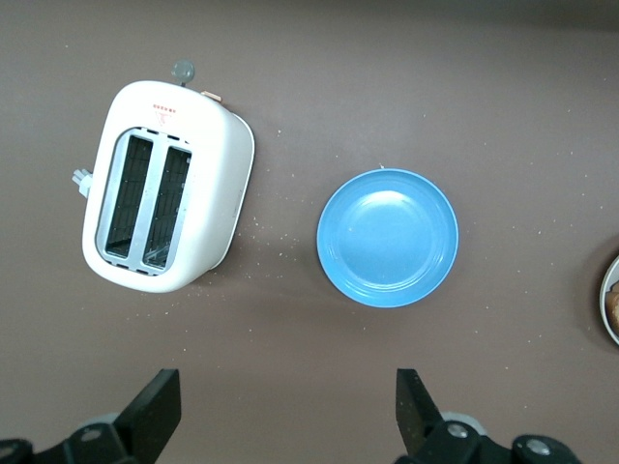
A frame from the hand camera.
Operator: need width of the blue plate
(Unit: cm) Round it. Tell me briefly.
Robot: 20cm or so.
